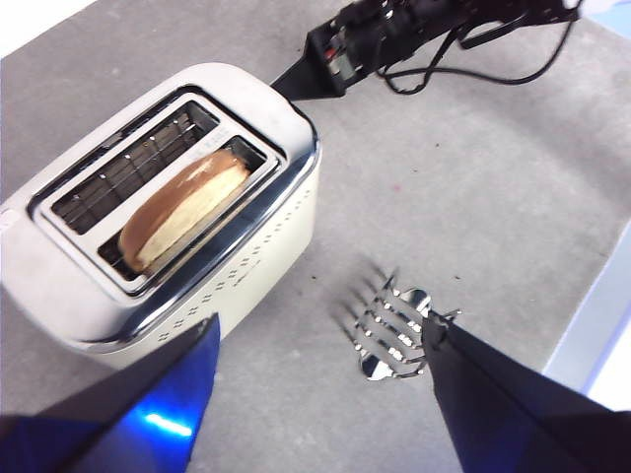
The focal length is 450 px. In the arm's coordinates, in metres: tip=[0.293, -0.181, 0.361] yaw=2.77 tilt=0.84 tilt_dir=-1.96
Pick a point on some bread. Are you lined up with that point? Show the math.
Bread: at (207, 181)
Spot straight below the gripper: (318, 429)
Gap right in the picture ≈ -0.074 m
Gap up in the picture ≈ 0.132 m
Picture right, in the arm's axes = (cos(yaw), sin(yaw)) = (cos(2.77), sin(2.77)) = (-0.932, 0.363)
Picture up, in the arm's axes = (-sin(yaw), cos(yaw)) = (-0.363, -0.932)
Move = gap right × picture right + gap up × picture up = -0.074 × (-0.932, 0.363) + 0.132 × (-0.363, -0.932) = (0.021, -0.150) m
New position = tip + move = (0.293, -0.181) + (0.021, -0.150) = (0.314, -0.331) m
Distance to move = √(0.021² + (-0.150)²) = 0.151 m
Lined up (within 0.02 m)? 0.151 ≥ 0.02, so no
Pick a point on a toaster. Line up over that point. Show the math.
Toaster: at (66, 275)
Spot straight below the gripper: (318, 429)
Gap right in the picture ≈ -0.176 m
Gap up in the picture ≈ 0.085 m
Picture right, in the arm's axes = (cos(yaw), sin(yaw)) = (cos(2.77), sin(2.77)) = (-0.932, 0.363)
Picture up, in the arm's axes = (-sin(yaw), cos(yaw)) = (-0.363, -0.932)
Move = gap right × picture right + gap up × picture up = -0.176 × (-0.932, 0.363) + 0.085 × (-0.363, -0.932) = (0.133, -0.143) m
New position = tip + move = (0.293, -0.181) + (0.133, -0.143) = (0.426, -0.324) m
Distance to move = √(0.133² + (-0.143)²) = 0.195 m
Already lined up (within 0.02 m)? 0.195 ≥ 0.02, so no
